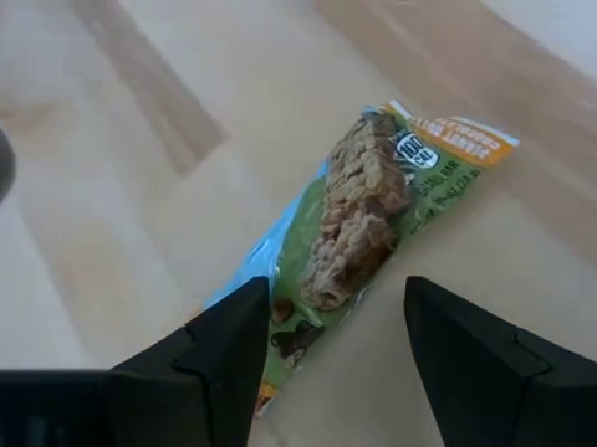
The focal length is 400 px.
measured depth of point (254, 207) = 11.5 cm
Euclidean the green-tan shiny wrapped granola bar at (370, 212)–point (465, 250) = 2.5 cm
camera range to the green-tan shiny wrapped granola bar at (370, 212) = 9.6 cm
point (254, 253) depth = 11.1 cm
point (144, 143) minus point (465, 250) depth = 3.3 cm
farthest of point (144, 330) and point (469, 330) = point (144, 330)
